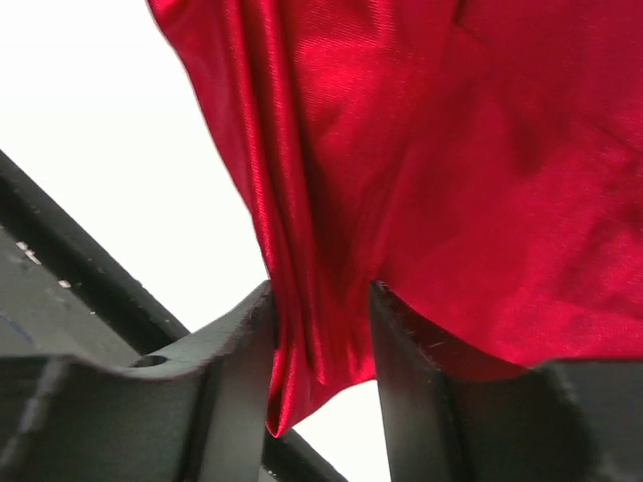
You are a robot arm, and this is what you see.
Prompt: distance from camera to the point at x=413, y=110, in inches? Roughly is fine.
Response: 5 inches

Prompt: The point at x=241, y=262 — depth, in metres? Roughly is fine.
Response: 0.19 metres

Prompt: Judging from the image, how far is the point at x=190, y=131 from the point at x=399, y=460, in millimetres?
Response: 145 millimetres

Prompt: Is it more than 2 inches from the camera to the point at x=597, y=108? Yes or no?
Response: yes

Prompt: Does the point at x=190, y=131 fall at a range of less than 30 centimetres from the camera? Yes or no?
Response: yes

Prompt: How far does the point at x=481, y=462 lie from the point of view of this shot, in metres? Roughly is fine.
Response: 0.05 metres

